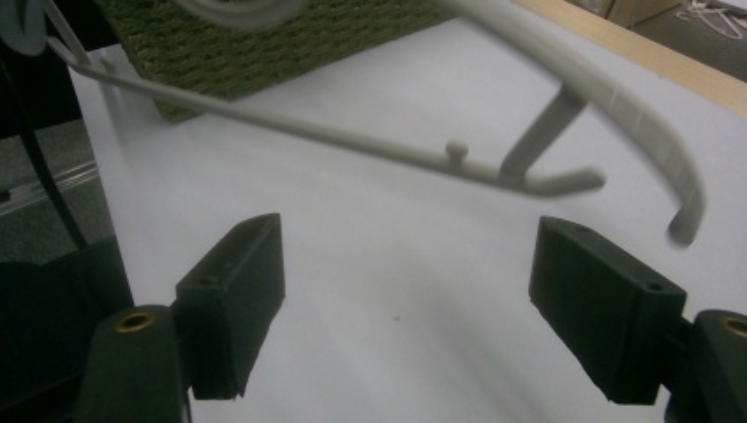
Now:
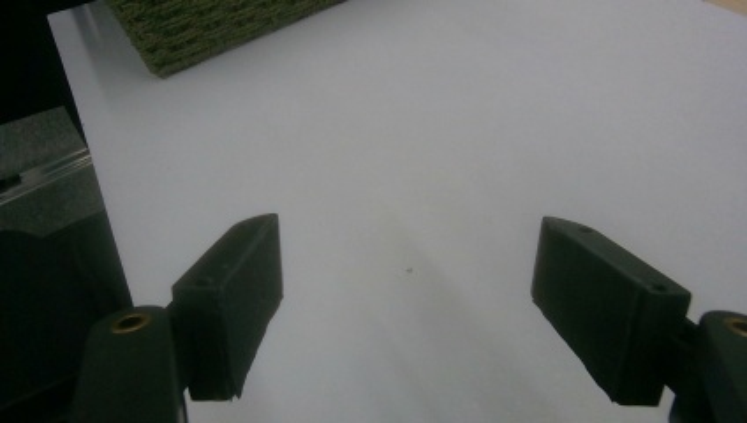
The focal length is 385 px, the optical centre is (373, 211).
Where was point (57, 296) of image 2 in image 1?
[66, 330]
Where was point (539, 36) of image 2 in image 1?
[518, 101]
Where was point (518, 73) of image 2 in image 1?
[498, 135]
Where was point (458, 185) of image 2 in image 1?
[442, 240]
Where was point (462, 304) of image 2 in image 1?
[443, 350]
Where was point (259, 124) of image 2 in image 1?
[264, 173]
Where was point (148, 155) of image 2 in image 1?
[160, 200]
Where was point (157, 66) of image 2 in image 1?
[170, 113]
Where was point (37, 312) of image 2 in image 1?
[48, 345]
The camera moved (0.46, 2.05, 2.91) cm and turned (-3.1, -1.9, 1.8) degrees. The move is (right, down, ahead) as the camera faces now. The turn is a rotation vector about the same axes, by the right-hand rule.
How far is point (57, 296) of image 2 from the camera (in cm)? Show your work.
Same point in image 1: (66, 330)
Lens distortion: small
Corrected for the turn = (66, 330) rotated by (3.1, 1.9, -1.8) degrees = (94, 314)
Parallax in x = 94 - 57 = 37 px
Pixels from centre = 94 - 373 = -279 px
Depth = (focal length · move right - pixels from centre · move ahead) / parallax = (385 · 0.46 - (-279) · 2.91) / 37 = (177.1 - (-811.89)) / 37 = 988.99 / 37 = 26.7 cm
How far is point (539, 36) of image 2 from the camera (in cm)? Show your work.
Same point in image 1: (518, 101)
Lens distortion: small
Corrected for the turn = (518, 101) rotated by (3.1, 1.9, -1.8) degrees = (531, 72)
Parallax in y = 72 - 36 = 36 px
Pixels from centre = 72 - 211 = -139 px
Depth = (focal length · move down - pixels from centre · move ahead) / parallax = (385 · 2.05 - (-139) · 2.91) / 36 = (789.25 - (-404.49)) / 36 = 1193.74 / 36 = 33.2 cm
